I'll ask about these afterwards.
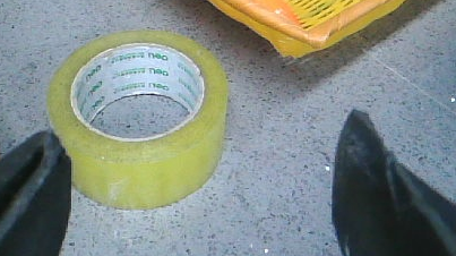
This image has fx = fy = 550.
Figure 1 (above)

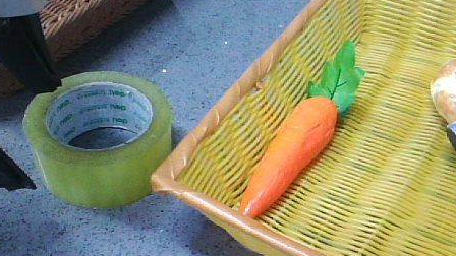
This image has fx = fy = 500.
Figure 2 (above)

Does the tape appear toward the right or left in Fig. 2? Left
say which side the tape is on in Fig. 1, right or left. Left
